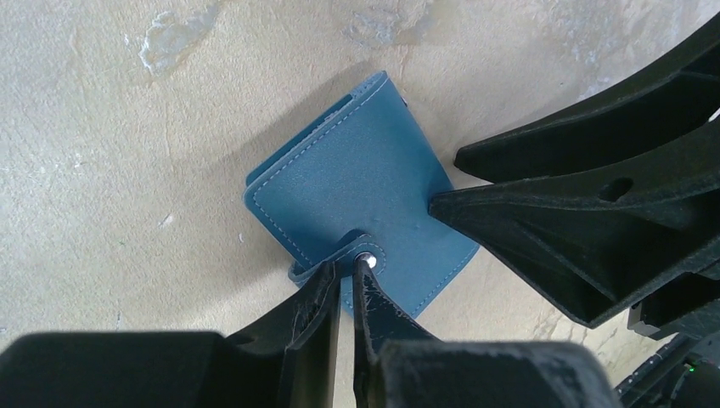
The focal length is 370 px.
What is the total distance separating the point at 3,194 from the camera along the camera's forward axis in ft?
0.38

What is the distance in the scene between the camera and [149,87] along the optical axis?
12.4 centimetres

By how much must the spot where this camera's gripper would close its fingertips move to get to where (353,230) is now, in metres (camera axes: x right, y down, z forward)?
(0.003, -0.015, 0.009)

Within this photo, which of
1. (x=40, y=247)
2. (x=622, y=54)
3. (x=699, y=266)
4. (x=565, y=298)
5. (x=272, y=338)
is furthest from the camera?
(x=622, y=54)

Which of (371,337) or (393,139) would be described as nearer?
(371,337)

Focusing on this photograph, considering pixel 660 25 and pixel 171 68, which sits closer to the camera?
pixel 171 68

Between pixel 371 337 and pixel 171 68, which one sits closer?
pixel 371 337

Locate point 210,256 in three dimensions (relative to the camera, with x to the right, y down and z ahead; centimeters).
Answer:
(-6.3, 2.0, 14.9)

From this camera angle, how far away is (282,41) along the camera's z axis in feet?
0.46

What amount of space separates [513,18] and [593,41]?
0.212 feet

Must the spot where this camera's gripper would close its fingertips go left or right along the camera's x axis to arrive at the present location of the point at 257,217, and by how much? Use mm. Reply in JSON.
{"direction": "left", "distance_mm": 33}

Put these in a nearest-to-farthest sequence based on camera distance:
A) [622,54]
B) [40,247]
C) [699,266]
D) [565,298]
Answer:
[699,266]
[40,247]
[565,298]
[622,54]

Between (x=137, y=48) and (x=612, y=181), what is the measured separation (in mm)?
156

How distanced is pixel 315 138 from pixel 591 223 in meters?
0.10

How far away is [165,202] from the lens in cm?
13.6

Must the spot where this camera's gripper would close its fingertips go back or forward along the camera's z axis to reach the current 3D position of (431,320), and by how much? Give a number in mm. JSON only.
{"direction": "forward", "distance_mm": 65}

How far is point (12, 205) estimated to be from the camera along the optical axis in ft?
0.38

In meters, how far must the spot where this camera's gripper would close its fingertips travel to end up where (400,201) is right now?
0.04

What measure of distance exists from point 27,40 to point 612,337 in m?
0.41

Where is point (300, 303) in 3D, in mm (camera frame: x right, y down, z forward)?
(-17, 25, 94)

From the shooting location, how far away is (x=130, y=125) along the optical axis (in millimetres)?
125

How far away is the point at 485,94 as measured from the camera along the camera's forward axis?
0.19m

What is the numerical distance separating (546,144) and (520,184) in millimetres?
31

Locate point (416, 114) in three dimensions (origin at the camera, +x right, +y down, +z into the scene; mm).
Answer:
(24, -44, 173)

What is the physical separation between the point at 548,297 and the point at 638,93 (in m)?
0.08

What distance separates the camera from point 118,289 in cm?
13.7

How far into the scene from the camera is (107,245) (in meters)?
0.13
